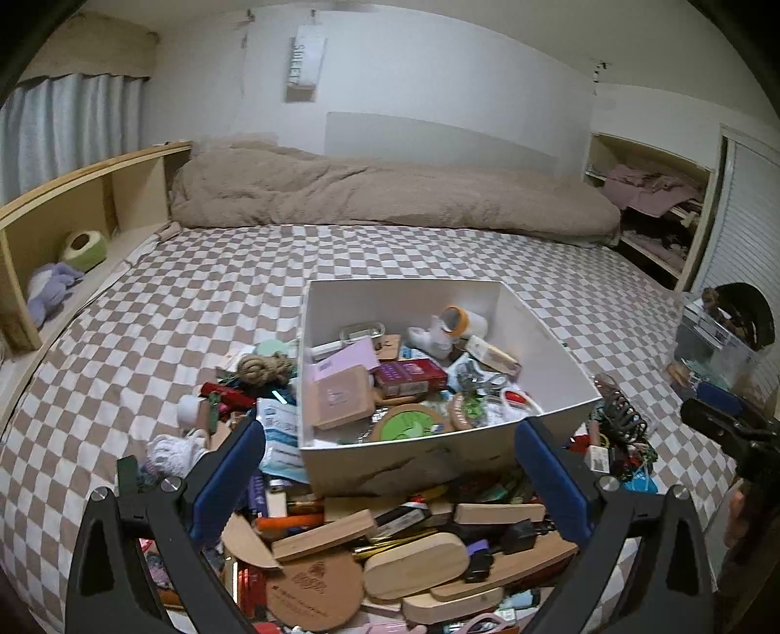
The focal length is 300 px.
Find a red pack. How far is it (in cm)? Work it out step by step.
Location: (411, 377)
Endpoints: (375, 381), (445, 374)
Size in the image = √((445 − 375)² + (381 − 374)²) = 70 px
Real size ≈ 8.9 cm
Distance = focal length × real size ÷ size in the image = 300 × 8.9 ÷ 70 = 38.1 cm
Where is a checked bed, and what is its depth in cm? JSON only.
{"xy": [161, 312], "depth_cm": 46.4}
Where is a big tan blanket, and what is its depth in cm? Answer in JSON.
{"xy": [390, 200], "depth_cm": 96.9}
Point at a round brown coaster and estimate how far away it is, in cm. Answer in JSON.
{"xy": [317, 583], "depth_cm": 18.2}
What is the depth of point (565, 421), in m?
0.26
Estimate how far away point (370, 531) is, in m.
0.21
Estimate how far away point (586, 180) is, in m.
1.27
